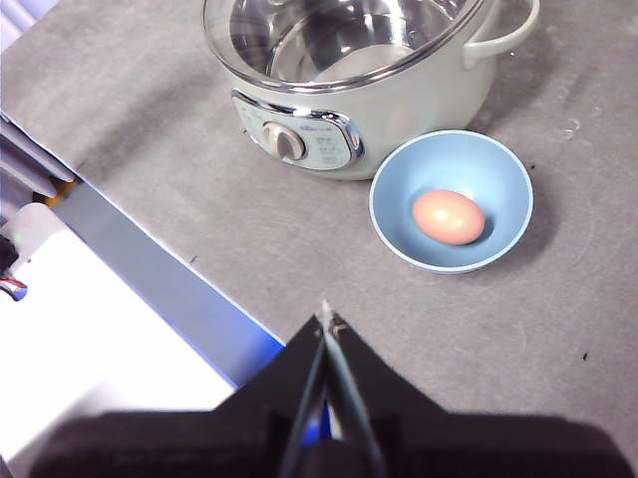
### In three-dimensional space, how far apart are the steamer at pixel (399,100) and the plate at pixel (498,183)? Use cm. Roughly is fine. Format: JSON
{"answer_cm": 11}

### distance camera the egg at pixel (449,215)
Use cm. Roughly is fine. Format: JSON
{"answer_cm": 36}

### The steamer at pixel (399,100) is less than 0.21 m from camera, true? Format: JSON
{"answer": false}

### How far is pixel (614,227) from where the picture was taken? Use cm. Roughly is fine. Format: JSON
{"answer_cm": 36}

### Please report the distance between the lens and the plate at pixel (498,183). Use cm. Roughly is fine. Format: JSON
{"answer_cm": 37}

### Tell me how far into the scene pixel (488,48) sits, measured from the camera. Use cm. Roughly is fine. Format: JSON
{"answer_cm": 32}

